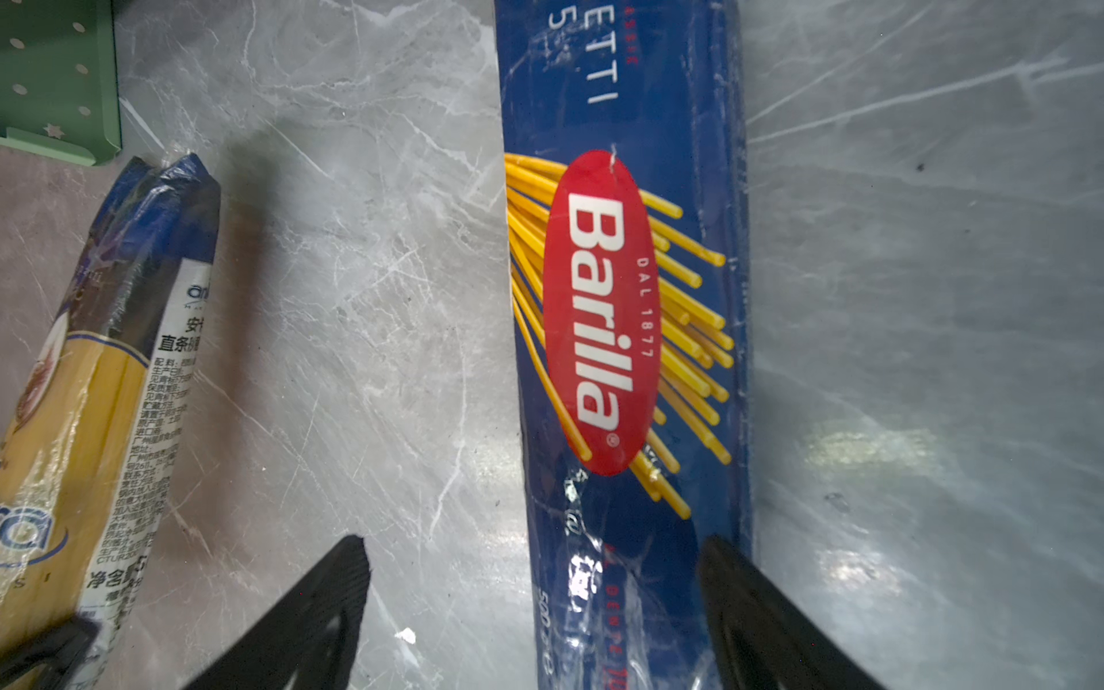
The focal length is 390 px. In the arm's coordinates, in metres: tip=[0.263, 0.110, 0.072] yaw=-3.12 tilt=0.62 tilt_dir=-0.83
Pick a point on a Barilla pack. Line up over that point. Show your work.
Barilla pack: at (628, 299)
Where the gripper would land: (561, 521)
Offset right in the picture ≈ 0.018 m
Offset up in the picture ≈ 0.059 m
Picture right, in the arm's axes = (cos(yaw), sin(yaw)) = (cos(-3.12), sin(-3.12)) = (-1.000, -0.022)
Picture up, in the arm's axes = (-sin(yaw), cos(yaw)) = (0.022, -1.000)
Move = offset right × picture right + offset up × picture up = 0.018 × (-1.000, -0.022) + 0.059 × (0.022, -1.000) = (-0.017, -0.059) m
New position = tip + move = (0.263, 0.110) + (-0.017, -0.059) = (0.246, 0.051) m
Length of the move = √((-0.017)² + (-0.059)²) = 0.061 m
Lined up before the move (within 0.02 m)? 0.061 ≥ 0.02, so no
